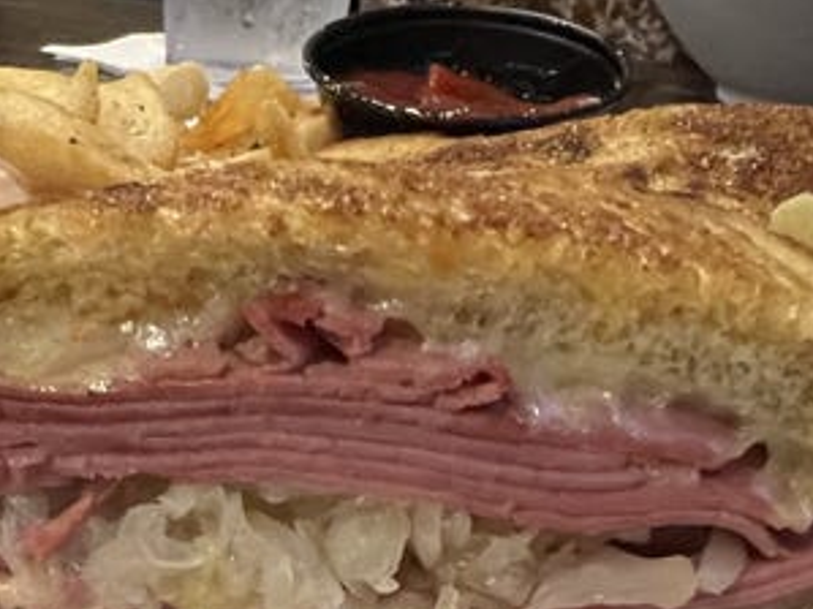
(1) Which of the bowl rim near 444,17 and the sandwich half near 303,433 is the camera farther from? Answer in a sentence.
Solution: I'd go with the bowl rim.
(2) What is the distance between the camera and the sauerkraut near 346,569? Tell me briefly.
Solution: Roughly 21.0 centimetres.
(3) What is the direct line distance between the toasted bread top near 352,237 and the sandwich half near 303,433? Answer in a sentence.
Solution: I get 2.1 centimetres.
